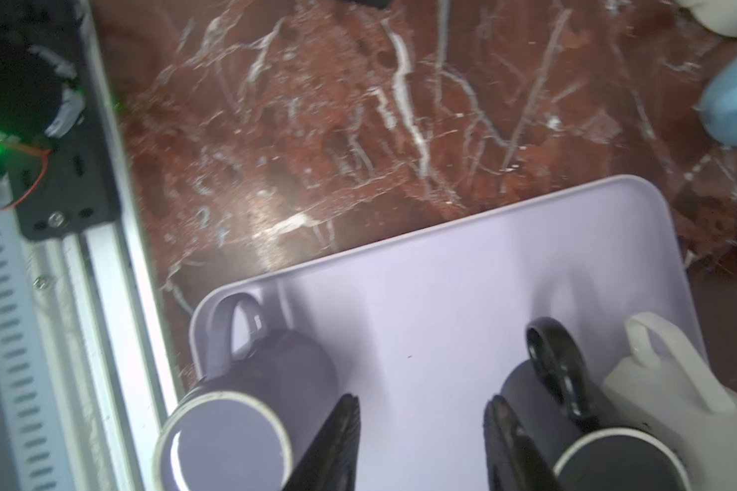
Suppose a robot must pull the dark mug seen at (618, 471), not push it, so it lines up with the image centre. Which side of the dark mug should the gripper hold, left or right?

left

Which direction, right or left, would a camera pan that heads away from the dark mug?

left

